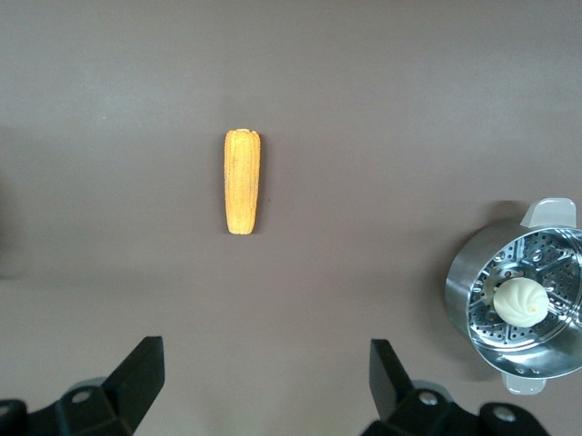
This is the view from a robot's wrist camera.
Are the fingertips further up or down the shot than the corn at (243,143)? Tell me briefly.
In the shot, the fingertips appear further down.
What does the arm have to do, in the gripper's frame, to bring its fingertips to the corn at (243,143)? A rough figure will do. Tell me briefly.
2 inches to the left, 5 inches up and 14 inches forward to reach the corn at (243,143).
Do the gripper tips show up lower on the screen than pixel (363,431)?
No.
